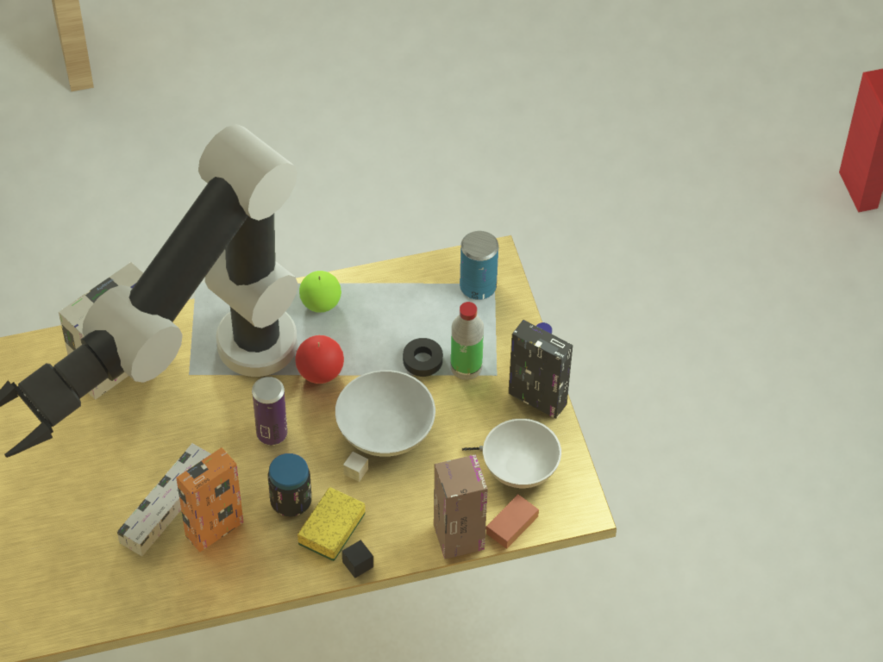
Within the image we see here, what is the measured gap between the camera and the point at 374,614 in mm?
4254

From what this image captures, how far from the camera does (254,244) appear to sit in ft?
11.783

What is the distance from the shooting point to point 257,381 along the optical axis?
3669 mm

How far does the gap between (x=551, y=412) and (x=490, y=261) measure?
288mm

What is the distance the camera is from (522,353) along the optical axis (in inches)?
145.83

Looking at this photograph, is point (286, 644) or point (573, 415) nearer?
point (573, 415)

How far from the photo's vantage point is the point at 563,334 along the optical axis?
4.651m

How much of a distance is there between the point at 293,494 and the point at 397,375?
1.004 ft

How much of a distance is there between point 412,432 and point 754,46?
5.866ft

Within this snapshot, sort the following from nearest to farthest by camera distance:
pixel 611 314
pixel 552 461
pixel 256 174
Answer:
pixel 256 174 < pixel 552 461 < pixel 611 314

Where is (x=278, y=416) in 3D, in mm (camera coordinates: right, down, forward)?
(-271, 143, 3687)

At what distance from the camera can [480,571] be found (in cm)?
431.3

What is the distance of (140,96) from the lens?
5.030m

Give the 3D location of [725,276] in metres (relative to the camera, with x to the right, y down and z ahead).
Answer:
(0.608, -0.117, 4.745)

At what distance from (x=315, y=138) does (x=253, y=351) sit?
1.234 meters

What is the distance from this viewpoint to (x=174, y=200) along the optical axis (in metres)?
4.853

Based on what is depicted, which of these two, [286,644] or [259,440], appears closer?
[259,440]
